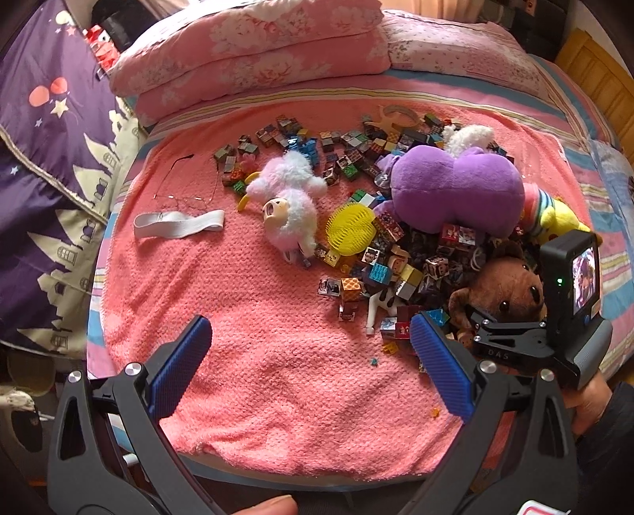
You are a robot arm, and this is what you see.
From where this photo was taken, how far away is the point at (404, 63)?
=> 49.7 cm
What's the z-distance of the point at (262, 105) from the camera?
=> 49.5 cm
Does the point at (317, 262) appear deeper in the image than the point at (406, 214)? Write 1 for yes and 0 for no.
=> 1
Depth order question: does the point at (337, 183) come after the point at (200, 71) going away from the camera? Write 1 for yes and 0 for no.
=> 0
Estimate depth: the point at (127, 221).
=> 41.2 cm
